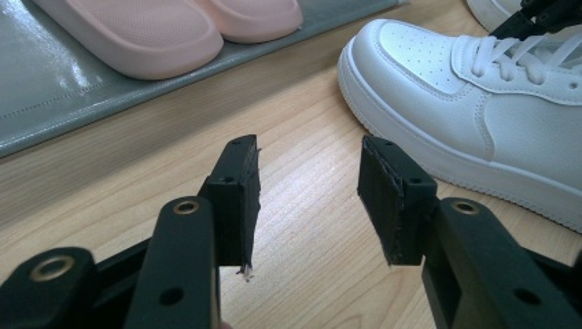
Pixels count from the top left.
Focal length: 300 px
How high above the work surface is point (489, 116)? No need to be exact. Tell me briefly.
Point (489, 116) is 5cm above the work surface.
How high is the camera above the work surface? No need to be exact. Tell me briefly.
The lens's height over the work surface is 17cm.
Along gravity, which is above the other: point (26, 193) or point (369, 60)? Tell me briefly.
The one that's higher is point (369, 60).
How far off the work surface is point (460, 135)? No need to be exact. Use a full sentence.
Relative to the work surface, the height of point (460, 135) is 4cm.
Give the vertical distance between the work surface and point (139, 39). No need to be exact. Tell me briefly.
Measured up from the work surface, point (139, 39) is at 3cm.
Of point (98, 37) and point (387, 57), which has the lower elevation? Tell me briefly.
Of point (98, 37) and point (387, 57), point (98, 37) is lower.
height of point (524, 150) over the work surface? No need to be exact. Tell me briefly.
Point (524, 150) is 4cm above the work surface.
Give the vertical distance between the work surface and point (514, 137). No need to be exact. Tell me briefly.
Measured up from the work surface, point (514, 137) is at 5cm.
